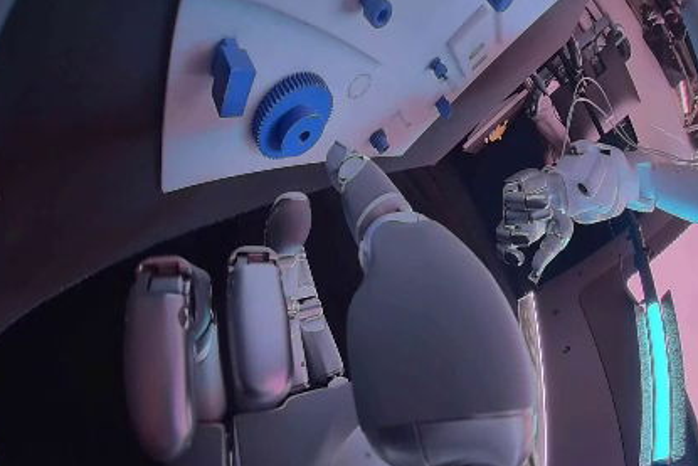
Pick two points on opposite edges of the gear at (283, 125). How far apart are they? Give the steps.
Physical span ~ 5.5 cm
Endpoints: (259, 150), (324, 84)
Span in pixels = sqrt((324 - 259)**2 + (150 - 84)**2) = 93 px
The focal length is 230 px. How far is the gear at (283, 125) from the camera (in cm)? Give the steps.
Distance from the camera = focal length * physical span / span in pixels = 230 * 5.5 / 93 = 13.6 cm
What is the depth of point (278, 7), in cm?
7.1
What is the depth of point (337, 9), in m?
0.086
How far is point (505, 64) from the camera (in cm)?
30.5
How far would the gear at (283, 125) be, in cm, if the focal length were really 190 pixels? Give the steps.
Distance from the camera = focal length * physical span / span in pixels = 190 * 5.5 / 93 = 11.2 cm
